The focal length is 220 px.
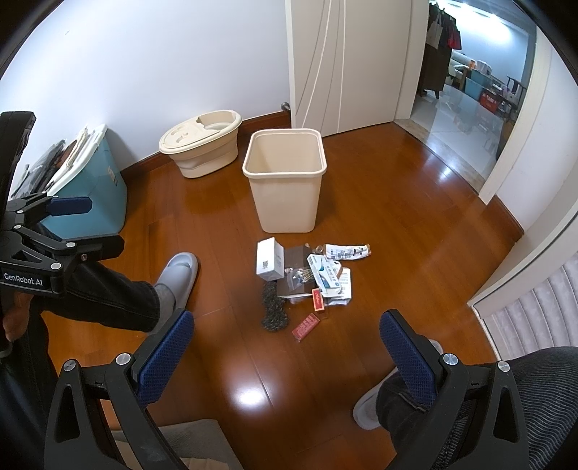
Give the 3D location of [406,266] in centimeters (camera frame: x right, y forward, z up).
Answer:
(37.8, 64.6, -6.0)

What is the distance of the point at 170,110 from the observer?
2.655 feet

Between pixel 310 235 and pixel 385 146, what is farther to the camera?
pixel 385 146

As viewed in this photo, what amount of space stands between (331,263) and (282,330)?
219mm

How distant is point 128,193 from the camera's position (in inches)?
35.39

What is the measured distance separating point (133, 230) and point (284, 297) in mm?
682

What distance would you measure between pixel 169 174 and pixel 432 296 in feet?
3.964

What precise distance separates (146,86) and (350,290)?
114.7 centimetres

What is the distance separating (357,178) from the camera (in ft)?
2.893

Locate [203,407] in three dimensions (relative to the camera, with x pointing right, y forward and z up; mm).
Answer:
(-212, 433, -403)

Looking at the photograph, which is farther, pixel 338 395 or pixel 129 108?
pixel 129 108

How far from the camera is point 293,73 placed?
2.272 ft

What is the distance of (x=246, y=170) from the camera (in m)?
0.532

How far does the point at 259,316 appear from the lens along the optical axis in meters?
0.576

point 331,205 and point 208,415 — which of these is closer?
point 208,415

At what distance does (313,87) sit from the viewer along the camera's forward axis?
0.785 meters

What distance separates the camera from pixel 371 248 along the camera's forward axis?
0.686 metres

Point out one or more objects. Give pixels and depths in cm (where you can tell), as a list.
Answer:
- white box (269,259): 56.5 cm
- open doorway (466,109)
- beige lidded mop bucket (202,143): 73.5 cm
- teal storage box (85,191)
- beige open bin (284,181): 52.4 cm
- red packet (306,326): 54.6 cm
